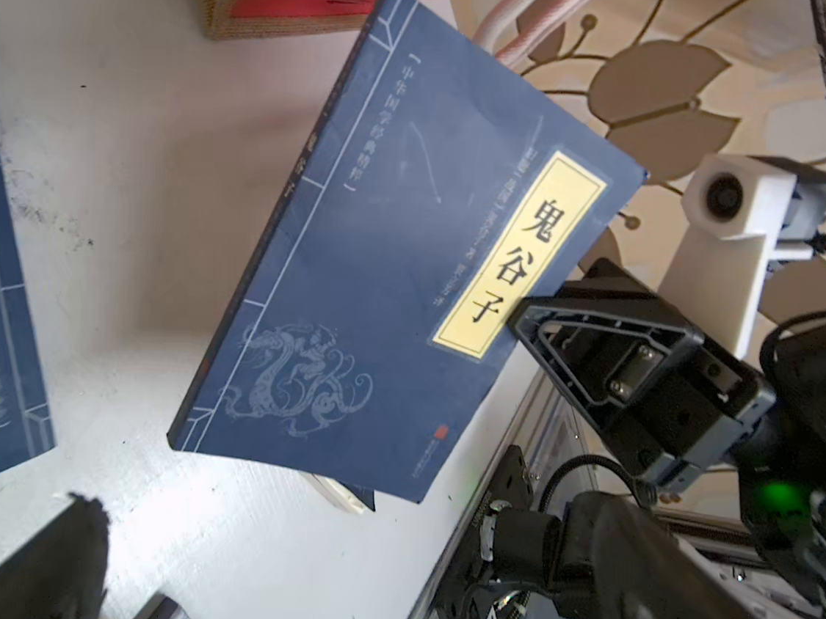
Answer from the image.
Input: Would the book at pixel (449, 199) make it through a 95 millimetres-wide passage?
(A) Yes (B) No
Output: (B)
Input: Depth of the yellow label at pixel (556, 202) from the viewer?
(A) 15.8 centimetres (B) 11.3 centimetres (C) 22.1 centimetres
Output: (C)
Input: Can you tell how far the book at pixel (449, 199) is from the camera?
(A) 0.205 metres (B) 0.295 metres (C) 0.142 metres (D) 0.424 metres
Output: (A)
